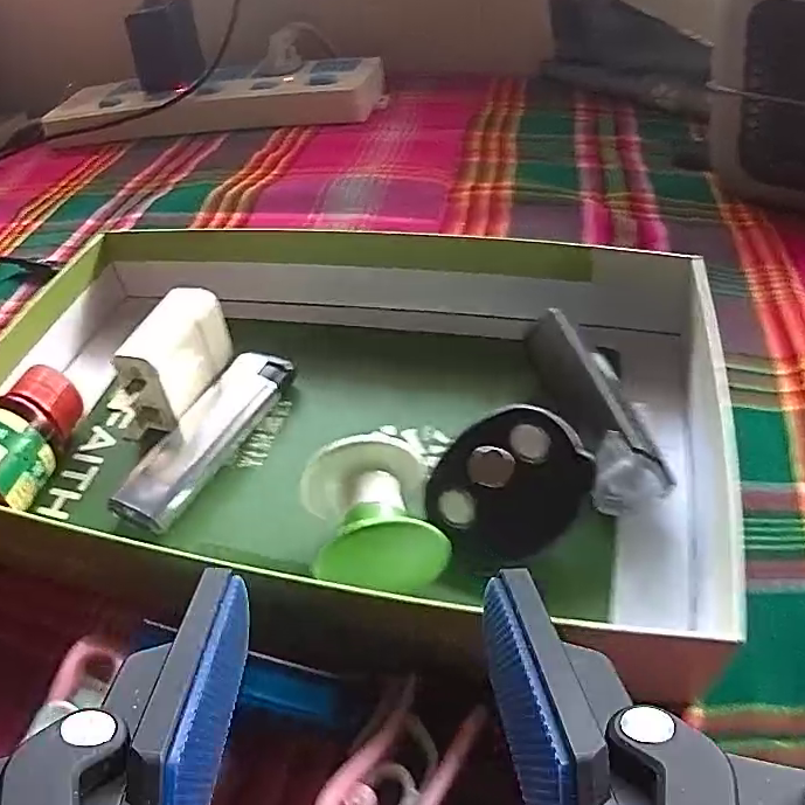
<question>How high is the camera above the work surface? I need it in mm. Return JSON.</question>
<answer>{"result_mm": 166}</answer>
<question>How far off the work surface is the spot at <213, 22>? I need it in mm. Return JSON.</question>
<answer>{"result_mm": 53}</answer>
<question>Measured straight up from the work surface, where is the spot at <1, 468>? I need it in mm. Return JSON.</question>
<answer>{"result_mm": 28}</answer>
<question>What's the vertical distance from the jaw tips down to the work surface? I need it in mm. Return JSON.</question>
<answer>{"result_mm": 52}</answer>
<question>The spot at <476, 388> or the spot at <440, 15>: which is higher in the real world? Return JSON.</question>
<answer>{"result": "spot at <440, 15>"}</answer>
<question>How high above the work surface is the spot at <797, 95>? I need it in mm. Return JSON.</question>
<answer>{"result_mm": 65}</answer>
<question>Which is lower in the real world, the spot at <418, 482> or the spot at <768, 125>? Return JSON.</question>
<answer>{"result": "spot at <418, 482>"}</answer>
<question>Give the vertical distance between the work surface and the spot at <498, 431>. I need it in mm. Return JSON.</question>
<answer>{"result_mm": 27}</answer>
